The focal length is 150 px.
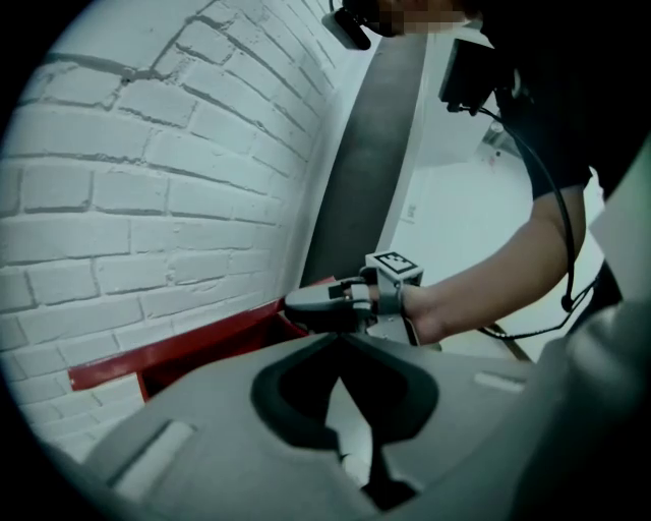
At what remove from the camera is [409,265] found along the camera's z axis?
0.200m

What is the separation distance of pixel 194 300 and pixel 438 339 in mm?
411

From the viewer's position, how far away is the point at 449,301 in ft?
0.465

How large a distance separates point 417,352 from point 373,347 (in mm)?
25

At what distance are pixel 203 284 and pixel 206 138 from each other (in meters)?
0.265

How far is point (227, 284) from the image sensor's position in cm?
31.0

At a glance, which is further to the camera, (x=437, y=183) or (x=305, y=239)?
(x=437, y=183)

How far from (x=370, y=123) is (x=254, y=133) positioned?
0.335 meters

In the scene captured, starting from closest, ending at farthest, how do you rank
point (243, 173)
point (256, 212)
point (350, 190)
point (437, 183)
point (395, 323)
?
1. point (395, 323)
2. point (243, 173)
3. point (256, 212)
4. point (350, 190)
5. point (437, 183)

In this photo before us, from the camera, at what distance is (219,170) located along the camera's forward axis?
0.690ft

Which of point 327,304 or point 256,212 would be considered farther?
point 256,212

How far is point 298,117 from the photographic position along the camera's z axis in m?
0.286

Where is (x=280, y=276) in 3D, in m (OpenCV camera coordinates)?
(-0.146, 0.052, 0.456)

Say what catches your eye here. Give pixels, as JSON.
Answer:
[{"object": "white brick wall", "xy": [152, 172]}]

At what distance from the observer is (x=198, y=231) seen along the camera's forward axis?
0.221m

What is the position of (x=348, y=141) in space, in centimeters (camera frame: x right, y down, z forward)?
(6.2, -35.2, 39.3)

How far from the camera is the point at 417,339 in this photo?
0.475ft

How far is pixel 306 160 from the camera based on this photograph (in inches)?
14.58
